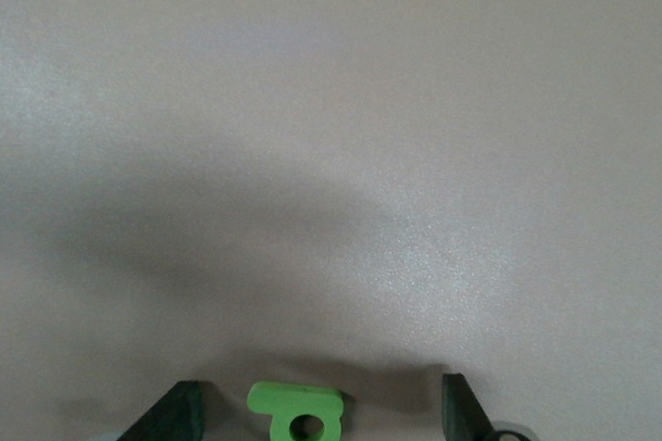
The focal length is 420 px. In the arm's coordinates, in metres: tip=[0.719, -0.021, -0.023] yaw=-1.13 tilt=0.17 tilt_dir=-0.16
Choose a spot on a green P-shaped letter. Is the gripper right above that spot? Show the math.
Green P-shaped letter: pixel (290, 403)
Going straight down, the gripper lands at: (322, 384)
Error right in the image ≈ -0.012 m
Error up in the image ≈ 0.001 m
Image right, in the arm's axes = (cos(yaw), sin(yaw)) = (cos(-1.13), sin(-1.13)) = (0.427, -0.904)
Image up, in the arm's axes = (-sin(yaw), cos(yaw)) = (0.904, 0.427)
Move = error right * image right + error up * image up = -0.012 * (0.427, -0.904) + 0.001 * (0.904, 0.427) = (-0.004, 0.011) m
New position = tip + move = (0.719, -0.021) + (-0.004, 0.011) = (0.715, -0.010) m
Length of the move = sqrt((-0.004)^2 + 0.011^2) = 0.012 m
Lined up (within 0.02 m)? 0.012 < 0.02, so yes
